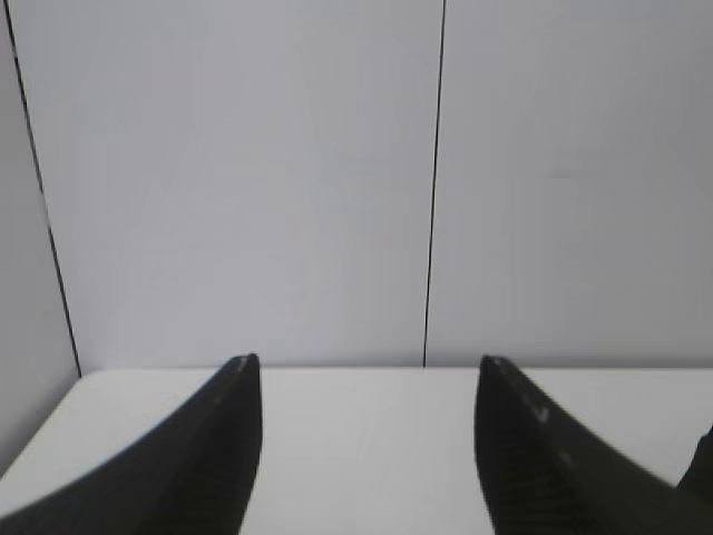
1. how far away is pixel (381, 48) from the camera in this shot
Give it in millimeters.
513
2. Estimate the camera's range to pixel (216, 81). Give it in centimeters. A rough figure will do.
52
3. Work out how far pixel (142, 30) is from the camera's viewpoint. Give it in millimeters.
506
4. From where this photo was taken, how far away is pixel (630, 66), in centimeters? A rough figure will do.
52
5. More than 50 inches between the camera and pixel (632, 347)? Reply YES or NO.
NO
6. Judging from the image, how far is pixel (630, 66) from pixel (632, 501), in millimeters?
547
